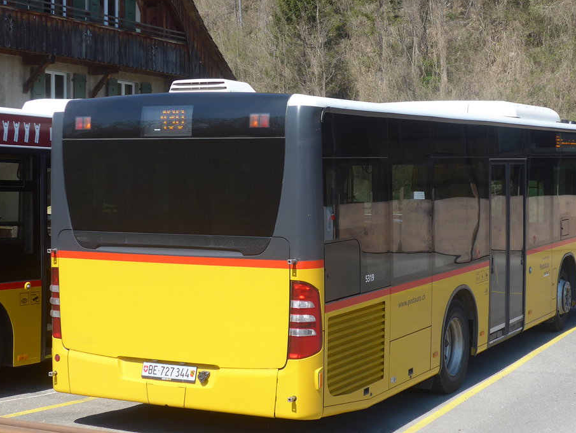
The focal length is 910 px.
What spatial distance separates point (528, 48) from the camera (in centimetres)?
5431

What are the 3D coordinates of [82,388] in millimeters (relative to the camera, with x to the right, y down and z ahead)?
(-1673, 1400, 7446)

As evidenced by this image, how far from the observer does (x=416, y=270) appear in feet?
26.5

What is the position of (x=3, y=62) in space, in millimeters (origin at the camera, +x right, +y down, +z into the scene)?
(-7926, -4300, 25515)

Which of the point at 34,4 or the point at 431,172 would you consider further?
the point at 34,4

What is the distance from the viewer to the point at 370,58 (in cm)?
5389

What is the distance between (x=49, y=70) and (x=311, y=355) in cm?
2267

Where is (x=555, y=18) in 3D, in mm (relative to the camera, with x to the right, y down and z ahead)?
(15972, -11770, 53347)

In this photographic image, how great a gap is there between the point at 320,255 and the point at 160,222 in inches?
55.1

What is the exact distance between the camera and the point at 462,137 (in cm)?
923

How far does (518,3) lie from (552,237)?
46634 millimetres

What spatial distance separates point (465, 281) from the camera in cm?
927

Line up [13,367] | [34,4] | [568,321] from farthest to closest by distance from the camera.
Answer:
[34,4] → [568,321] → [13,367]

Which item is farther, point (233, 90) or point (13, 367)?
point (13, 367)

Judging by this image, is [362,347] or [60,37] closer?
[362,347]

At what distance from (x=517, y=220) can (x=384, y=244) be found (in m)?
3.79

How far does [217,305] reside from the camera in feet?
22.6

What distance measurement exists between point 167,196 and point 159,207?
4.5 inches

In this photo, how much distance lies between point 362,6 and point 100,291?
50.0 metres

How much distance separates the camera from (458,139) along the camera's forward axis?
29.9 feet

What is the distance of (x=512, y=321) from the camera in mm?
10738

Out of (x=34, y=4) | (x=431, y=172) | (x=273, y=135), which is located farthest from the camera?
(x=34, y=4)

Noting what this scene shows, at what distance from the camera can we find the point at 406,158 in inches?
314
